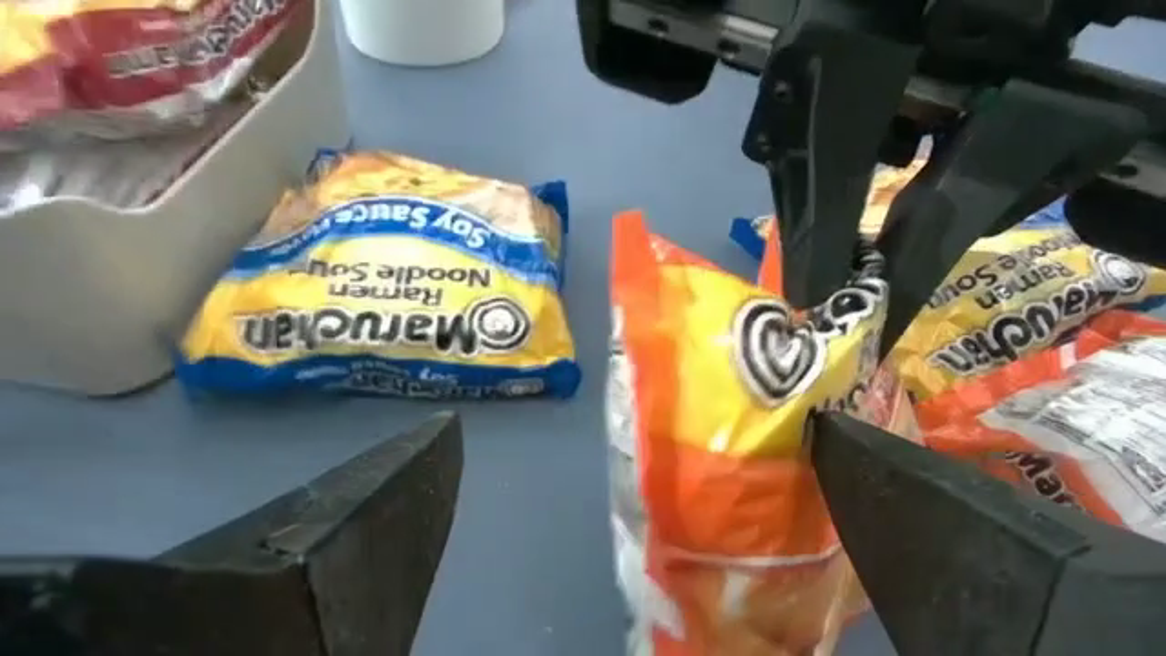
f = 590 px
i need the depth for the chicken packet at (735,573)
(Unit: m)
0.111 m.
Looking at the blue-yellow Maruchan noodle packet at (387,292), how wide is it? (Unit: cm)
11.8 cm.
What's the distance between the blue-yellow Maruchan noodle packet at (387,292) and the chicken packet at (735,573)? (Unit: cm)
14.7 cm.
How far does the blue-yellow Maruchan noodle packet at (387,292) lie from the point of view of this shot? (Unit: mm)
204 mm.
